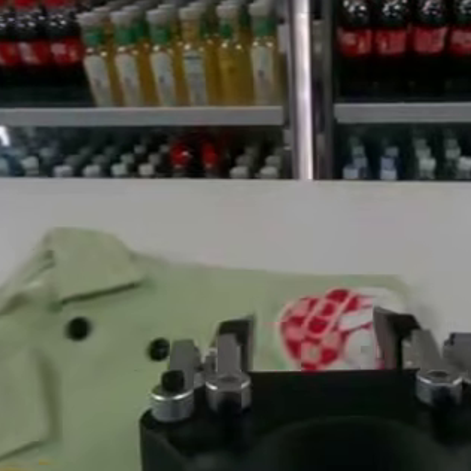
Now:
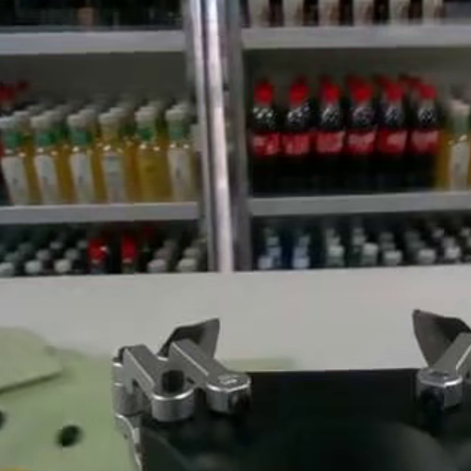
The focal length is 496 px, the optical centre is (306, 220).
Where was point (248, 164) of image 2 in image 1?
[335, 65]
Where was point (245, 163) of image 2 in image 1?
[331, 63]
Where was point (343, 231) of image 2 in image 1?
[435, 143]
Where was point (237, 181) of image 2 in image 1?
[323, 84]
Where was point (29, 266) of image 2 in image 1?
[114, 168]
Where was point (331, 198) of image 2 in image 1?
[426, 105]
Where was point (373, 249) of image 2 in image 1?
[468, 163]
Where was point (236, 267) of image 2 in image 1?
[318, 176]
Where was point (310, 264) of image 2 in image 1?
[398, 177]
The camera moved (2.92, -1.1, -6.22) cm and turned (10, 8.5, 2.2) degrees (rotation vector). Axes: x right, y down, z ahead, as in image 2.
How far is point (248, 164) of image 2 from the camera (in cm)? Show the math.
Same point in image 1: (335, 65)
Lens distortion: small
With the camera's turn undone = (335, 65) rotated by (-10, -8.5, -2.2) degrees = (257, 156)
Disparity in x = 257 − 248 = 9 px, too small to triangulate
Estimated depth ≈ 111.3 cm
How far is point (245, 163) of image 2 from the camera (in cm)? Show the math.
Same point in image 1: (331, 63)
Lens distortion: small
With the camera's turn undone = (331, 63) rotated by (-10, -8.5, -2.2) degrees = (253, 154)
Disparity in y = 154 − 163 = -9 px, too small to triangulate
Estimated depth ≈ 108.2 cm
